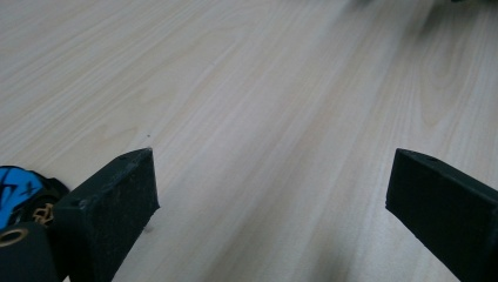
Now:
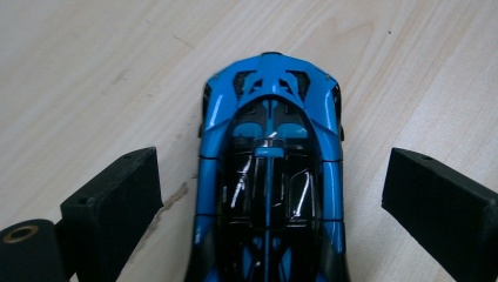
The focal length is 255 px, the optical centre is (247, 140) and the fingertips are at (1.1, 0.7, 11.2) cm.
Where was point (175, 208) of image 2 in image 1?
out of view
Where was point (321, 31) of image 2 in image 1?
[89, 137]
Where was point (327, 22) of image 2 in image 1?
[97, 130]
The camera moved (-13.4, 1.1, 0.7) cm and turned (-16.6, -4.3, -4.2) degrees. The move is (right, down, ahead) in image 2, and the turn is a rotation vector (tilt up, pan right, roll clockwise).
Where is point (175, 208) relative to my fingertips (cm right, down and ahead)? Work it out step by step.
Match in image 1: out of view, so can't triangulate
Depth ≈ 13.1 cm
Right of the camera = (x - centre x) × depth / focal length = (175 - 247) × 13.1 / 255 = -3.7 cm
Down from the camera = (y - centre y) × depth / focal length = (208 - 140) × 13.1 / 255 = 3.5 cm
From the fingertips = (right, down, depth) - fingertips = (-3.7, 3.5, 13.1) - (1.1, 0.7, 11.2) = (-4.8, 2.8, 1.9) cm
Between the fingers? no
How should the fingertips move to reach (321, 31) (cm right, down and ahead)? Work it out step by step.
Match in image 1: (89, 137)
Lens distortion: small
Corrected for the turn = (89, 137) rotated by (16.6, 4.3, 4.2) degrees = (110, 51)
Shift in x = 110 - 321 = -211 px
Pixels from centre = 110 - 247 = -137 px
Depth = (focal length × move right - pixels from centre × move ahead) / shift = (255 × (-13.4) - (-137) × 0.7) / (-211) = (-3417 - (-95.9)) / (-211) = -3321.1 / (-211) = 15.7 cm
Right of the camera = (x - centre x) × depth / focal length = (321 - 247) × 15.7 / 255 = 4.6 cm
Down from the camera = (y - centre y) × depth / focal length = (31 - 140) × 15.7 / 255 = -6.7 cm
From the fingertips = (right, down, depth) - fingertips = (4.6, -6.7, 15.7) - (1.1, 0.7, 11.2) = (3.5, -7.4, 4.5) cm
Between the fingers? no
